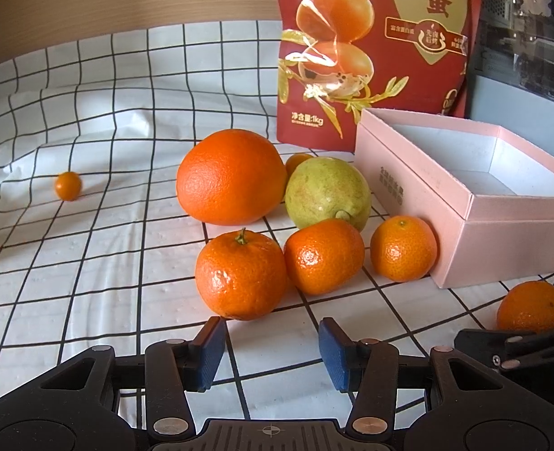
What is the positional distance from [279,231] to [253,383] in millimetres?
130

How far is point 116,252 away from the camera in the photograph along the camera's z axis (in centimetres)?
22.9

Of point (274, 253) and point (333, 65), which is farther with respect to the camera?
point (333, 65)

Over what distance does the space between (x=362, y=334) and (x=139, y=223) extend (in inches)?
7.57

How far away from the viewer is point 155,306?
7.27 inches

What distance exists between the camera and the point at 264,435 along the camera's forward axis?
5.5cm

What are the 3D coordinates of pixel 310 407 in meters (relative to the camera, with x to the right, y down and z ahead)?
(0.015, 0.080, 0.134)

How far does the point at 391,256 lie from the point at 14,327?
240 mm

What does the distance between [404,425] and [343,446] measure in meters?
0.09

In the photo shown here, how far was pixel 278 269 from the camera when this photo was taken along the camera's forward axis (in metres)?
0.17

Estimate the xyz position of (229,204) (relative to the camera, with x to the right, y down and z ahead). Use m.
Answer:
(-0.032, -0.014, 0.226)

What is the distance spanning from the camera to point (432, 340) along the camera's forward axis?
0.541ft

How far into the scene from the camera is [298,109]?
1.310ft

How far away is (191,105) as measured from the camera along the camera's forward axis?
1.240 ft

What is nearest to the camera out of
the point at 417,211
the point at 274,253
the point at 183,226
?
the point at 274,253

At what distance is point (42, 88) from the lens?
0.34 meters

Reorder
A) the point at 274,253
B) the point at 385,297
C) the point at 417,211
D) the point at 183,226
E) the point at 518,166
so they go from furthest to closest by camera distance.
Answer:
the point at 518,166
the point at 183,226
the point at 417,211
the point at 385,297
the point at 274,253

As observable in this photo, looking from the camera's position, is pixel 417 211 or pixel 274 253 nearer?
pixel 274 253

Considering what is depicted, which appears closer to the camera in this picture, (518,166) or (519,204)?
(519,204)

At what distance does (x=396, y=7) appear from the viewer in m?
0.31

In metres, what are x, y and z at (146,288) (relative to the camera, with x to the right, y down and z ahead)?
(-0.081, 0.039, 0.197)

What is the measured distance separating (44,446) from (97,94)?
0.39 metres

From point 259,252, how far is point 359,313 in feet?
0.23
